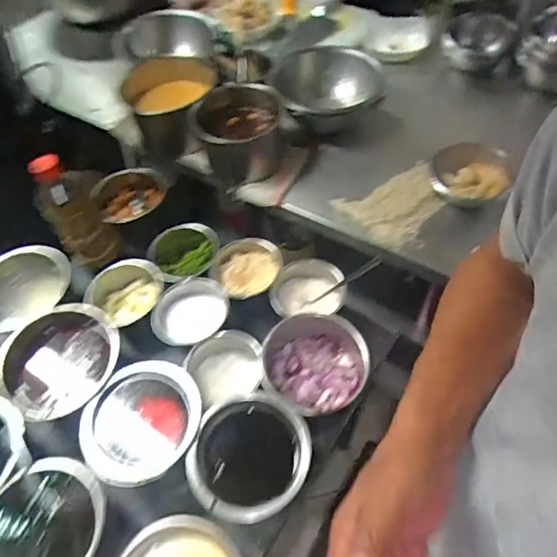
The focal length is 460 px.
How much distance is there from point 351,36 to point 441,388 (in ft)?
3.317

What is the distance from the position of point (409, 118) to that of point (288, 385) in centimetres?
66.6

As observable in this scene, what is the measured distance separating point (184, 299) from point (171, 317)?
0.039m

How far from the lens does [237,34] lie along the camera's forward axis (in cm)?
105.5

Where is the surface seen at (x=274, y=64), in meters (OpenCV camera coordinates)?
(-0.009, -0.466, 1.009)

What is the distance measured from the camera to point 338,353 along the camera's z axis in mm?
774

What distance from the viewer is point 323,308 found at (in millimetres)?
803

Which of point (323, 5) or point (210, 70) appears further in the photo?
point (323, 5)

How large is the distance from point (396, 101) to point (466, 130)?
0.214 meters

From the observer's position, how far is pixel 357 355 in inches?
29.47

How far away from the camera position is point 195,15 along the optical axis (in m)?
1.160

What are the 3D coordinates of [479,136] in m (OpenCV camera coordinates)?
(0.478, -0.337, 1.106)

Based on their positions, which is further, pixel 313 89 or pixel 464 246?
pixel 313 89

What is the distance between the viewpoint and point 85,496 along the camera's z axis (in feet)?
2.000

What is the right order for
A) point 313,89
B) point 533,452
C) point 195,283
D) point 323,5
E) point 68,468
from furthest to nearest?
point 323,5, point 313,89, point 195,283, point 68,468, point 533,452

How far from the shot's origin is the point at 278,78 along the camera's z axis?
1.023 m

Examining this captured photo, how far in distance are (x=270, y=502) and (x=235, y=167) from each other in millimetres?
603

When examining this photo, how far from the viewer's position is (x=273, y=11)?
1.139 meters

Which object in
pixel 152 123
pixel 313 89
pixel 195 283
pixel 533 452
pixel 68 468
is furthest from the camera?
pixel 313 89

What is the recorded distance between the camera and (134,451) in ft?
2.003

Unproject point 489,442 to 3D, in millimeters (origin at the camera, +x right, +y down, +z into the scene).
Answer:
(161, 125, 354)

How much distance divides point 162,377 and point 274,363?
0.589 feet
